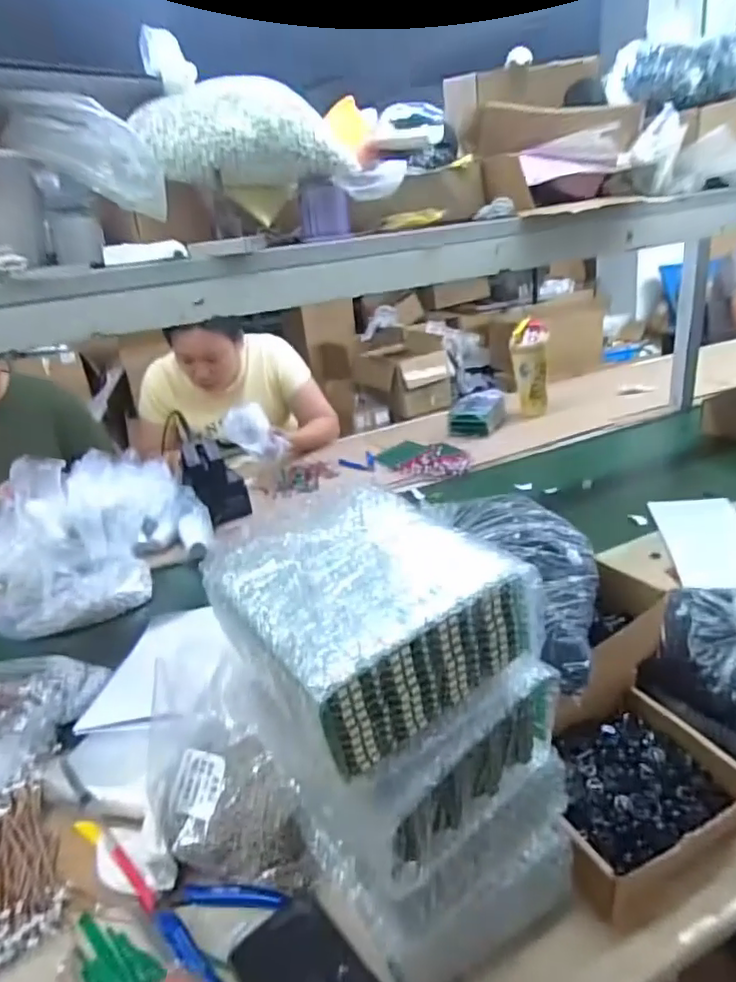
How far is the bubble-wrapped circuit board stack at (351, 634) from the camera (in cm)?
36.9
